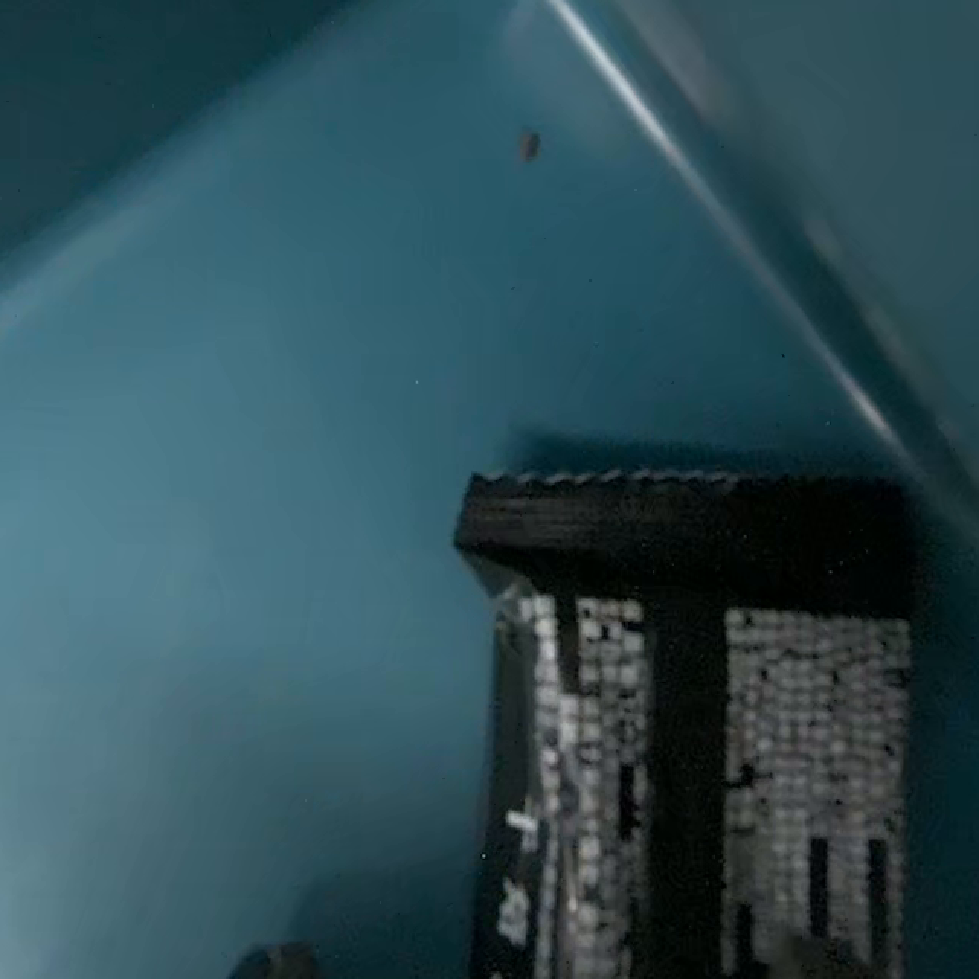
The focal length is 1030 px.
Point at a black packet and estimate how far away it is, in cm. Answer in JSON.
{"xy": [706, 639], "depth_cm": 9.8}
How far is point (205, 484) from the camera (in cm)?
10.5
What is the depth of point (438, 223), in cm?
11.3
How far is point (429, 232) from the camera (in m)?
0.113
